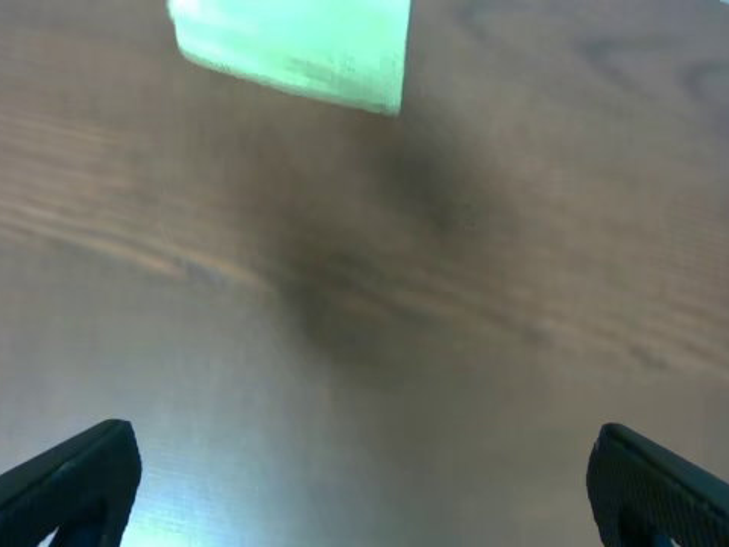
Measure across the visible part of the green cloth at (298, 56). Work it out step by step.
Physical span ≈ 15.1 cm
Edges: (187, 56), (404, 56)
Span in pixels = 404 − 187 = 217 px
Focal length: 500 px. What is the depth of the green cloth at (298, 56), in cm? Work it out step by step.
Depth = focal length × physical span / span in pixels = 500 × 15.1 / 217 = 34.8 cm
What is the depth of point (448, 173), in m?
0.35
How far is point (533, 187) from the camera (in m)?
0.36
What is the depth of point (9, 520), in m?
0.06
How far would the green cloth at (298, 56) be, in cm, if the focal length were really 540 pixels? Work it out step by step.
Depth = focal length × physical span / span in pixels = 540 × 15.1 / 217 = 37.6 cm
